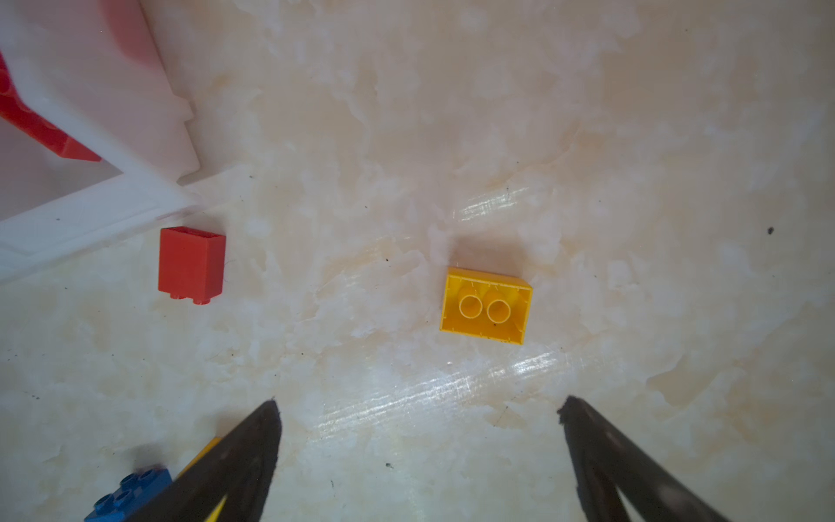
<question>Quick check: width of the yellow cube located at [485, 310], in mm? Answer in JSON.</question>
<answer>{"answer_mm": 48}</answer>
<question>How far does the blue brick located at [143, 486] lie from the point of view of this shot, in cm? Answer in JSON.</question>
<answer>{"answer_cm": 21}</answer>
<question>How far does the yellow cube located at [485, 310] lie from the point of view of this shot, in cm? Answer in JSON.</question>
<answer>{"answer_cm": 17}</answer>
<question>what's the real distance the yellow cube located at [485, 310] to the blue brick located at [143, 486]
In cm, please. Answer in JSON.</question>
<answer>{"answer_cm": 27}</answer>
